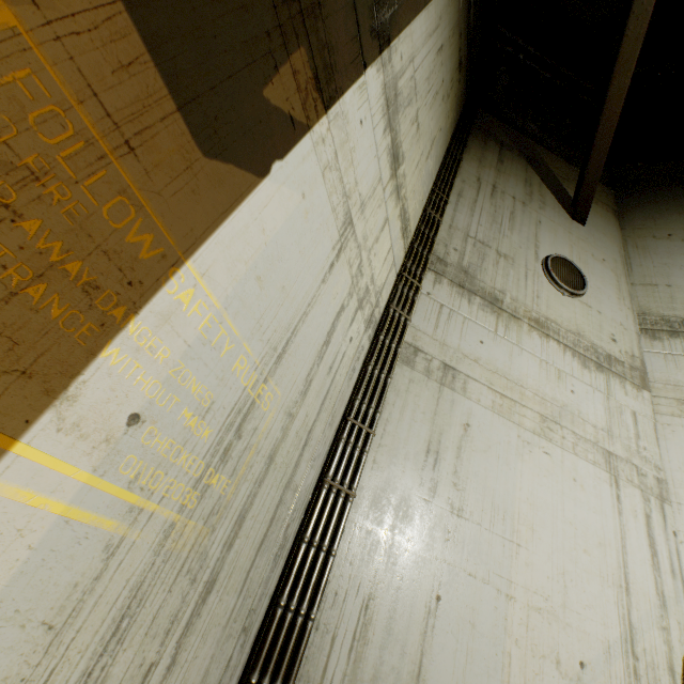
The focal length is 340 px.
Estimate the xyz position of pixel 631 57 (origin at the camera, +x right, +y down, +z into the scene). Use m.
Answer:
(3.98, -3.92, 4.70)

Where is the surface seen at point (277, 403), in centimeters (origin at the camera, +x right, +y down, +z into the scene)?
(-40, 38, 213)

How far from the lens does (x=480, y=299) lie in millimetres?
4590

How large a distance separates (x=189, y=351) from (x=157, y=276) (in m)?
0.34

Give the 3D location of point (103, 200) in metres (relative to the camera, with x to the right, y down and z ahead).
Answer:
(-0.76, -0.45, 1.09)

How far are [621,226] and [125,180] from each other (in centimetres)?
911

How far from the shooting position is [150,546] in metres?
1.40

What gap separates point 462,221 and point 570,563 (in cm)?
448

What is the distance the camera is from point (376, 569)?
8.79 feet

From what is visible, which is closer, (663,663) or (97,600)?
(97,600)

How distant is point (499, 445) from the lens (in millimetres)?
3604

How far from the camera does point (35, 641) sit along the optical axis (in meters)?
1.06

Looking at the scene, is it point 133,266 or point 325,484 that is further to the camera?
point 325,484

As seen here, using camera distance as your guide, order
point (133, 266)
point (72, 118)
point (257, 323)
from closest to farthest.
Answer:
point (72, 118) → point (133, 266) → point (257, 323)

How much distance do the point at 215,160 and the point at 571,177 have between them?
8664mm

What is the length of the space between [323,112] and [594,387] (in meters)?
4.66

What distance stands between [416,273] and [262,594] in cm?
357

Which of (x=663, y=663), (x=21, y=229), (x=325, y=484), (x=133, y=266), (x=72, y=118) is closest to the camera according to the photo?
(x=21, y=229)

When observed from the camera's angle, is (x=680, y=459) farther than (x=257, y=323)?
Yes

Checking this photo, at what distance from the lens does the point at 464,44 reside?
6562 mm

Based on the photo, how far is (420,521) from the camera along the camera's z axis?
9.73 feet

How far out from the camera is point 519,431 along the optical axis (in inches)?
149

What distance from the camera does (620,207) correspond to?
24.7ft
